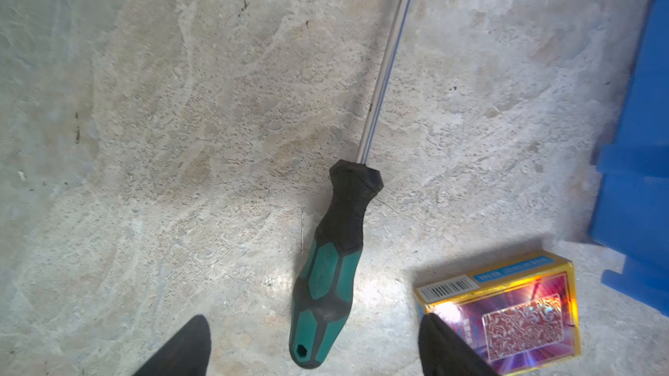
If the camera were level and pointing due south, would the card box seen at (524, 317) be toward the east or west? west
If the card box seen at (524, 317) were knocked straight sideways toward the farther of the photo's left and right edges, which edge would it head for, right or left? left
